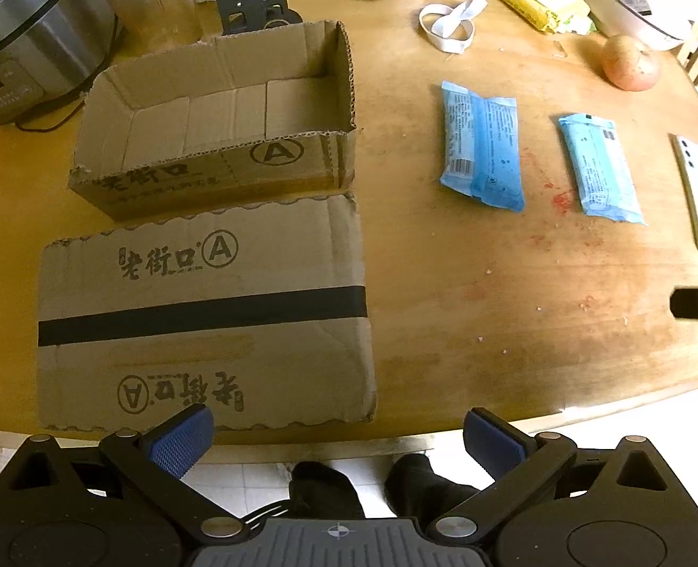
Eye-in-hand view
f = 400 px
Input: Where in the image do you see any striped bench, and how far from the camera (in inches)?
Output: striped bench not found
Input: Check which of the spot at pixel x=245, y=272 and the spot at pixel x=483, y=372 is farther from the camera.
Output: the spot at pixel x=483, y=372
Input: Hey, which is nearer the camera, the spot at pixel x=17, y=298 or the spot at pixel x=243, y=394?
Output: the spot at pixel x=243, y=394
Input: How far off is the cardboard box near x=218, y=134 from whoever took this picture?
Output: 12.6 inches
